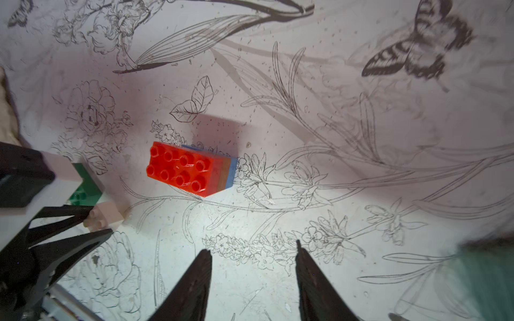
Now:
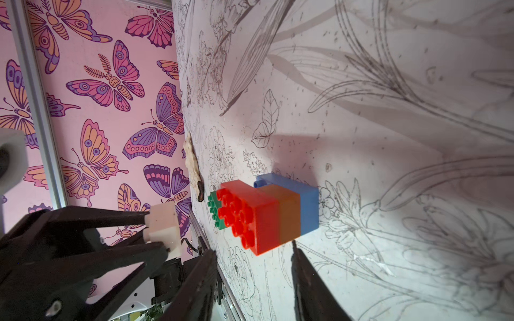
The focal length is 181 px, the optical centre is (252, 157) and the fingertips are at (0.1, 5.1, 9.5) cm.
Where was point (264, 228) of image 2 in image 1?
[211, 176]
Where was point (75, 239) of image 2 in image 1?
out of view
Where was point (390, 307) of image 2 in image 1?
[270, 222]
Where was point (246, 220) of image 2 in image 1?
[204, 168]
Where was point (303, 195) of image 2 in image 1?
[231, 160]
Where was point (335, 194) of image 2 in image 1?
[250, 162]
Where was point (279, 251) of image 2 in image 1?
[184, 215]
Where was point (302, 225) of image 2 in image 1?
[227, 182]
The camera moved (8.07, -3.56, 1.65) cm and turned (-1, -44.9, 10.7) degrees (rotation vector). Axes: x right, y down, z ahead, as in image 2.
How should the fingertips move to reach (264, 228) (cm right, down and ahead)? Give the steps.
Same point in image 1: (211, 176)
Lens distortion: small
Without the rotation = (211, 176) rotated by (1, 44.9, -10.7) degrees = (370, 168)
Shift in x = 370 - 264 = 106 px
Pixels from centre = 370 - 252 = 118 px
Depth = (focal length * move right - pixels from centre * move ahead) / shift = (181 * 8.07 - 118 * 1.65) / 106 = (1460.67 - 194.7) / 106 = 1265.97 / 106 = 11.9 cm
Right of the camera: about 0.8 cm
Down from the camera: about 4.4 cm
From the fingertips = (right, down, depth) - fingertips = (0.8, 4.4, 11.9) - (0.1, 5.1, 9.5) = (0.7, -0.7, 2.4) cm
If I closed now, would that point be between the fingertips? no
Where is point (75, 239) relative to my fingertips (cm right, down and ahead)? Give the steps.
Same point in image 1: out of view, so can't triangulate
Estimated depth: about 14.9 cm
Right of the camera: about -14.6 cm
Down from the camera: about 6.3 cm
From the fingertips = (right, down, depth) - fingertips = (-14.6, 6.3, 14.9) - (0.1, 5.1, 9.5) = (-14.7, 1.2, 5.4) cm
If I closed now, would that point be between the fingertips? no
